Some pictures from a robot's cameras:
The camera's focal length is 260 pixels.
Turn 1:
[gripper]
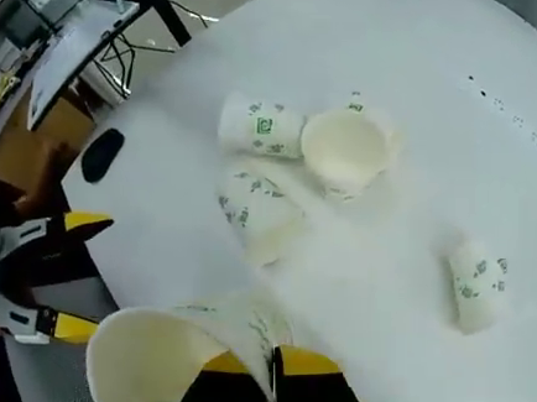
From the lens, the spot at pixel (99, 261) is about 319 millimetres away.
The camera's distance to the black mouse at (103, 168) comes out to 366 millimetres.
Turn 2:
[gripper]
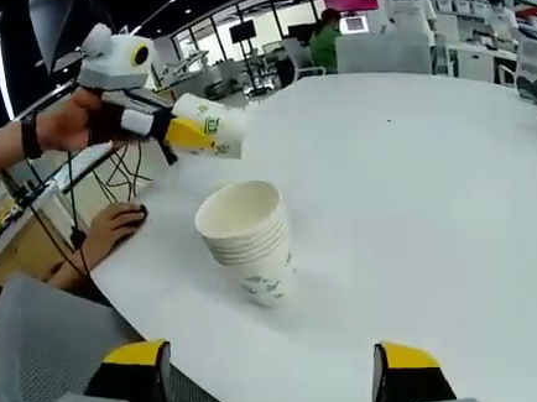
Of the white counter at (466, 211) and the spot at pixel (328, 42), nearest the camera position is the white counter at (466, 211).
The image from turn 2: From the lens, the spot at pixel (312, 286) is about 259 millimetres away.
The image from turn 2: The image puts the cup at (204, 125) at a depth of 261 millimetres.
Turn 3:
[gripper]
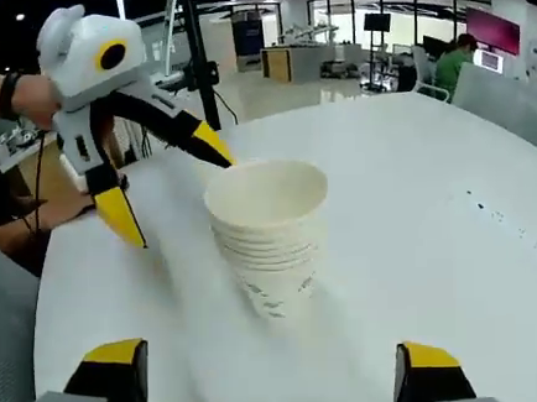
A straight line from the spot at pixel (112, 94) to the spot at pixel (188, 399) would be 261 millimetres long.
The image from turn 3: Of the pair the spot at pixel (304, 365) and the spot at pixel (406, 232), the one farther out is the spot at pixel (406, 232).
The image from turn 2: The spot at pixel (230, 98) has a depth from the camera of 4502 millimetres.
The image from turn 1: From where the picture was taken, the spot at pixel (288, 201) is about 230 millimetres away.
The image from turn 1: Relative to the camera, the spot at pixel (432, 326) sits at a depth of 207 millimetres.
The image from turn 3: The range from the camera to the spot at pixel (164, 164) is 482 millimetres.
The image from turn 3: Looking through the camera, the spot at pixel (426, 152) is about 431 millimetres away.
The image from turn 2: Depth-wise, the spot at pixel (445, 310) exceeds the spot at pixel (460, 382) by 60 millimetres.
